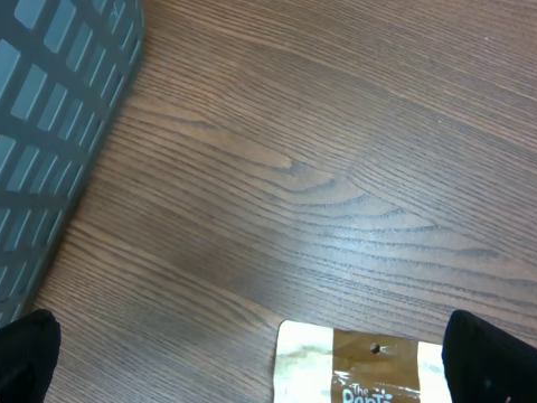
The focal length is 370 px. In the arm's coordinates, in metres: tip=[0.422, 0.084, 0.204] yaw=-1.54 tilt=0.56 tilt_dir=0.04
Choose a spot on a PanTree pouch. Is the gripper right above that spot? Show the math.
PanTree pouch: at (338, 365)
Spot straight below the gripper: (245, 269)
Error right in the image ≈ 0.073 m
Error up in the image ≈ -0.073 m
Image right, in the arm's axes = (cos(yaw), sin(yaw)) = (cos(-1.54), sin(-1.54)) = (0.031, -1.000)
Image up, in the arm's axes = (-sin(yaw), cos(yaw)) = (1.000, 0.031)
Move = error right · image right + error up · image up = 0.073 · (0.031, -1.000) + (-0.073) · (1.000, 0.031) = (-0.071, -0.075) m
Goal = tip + move = (0.422, 0.084) + (-0.071, -0.075) = (0.351, 0.009) m
Distance to move = √((-0.071)² + (-0.075)²) = 0.103 m
Lined up (within 0.02 m)? 0.103 ≥ 0.02, so no
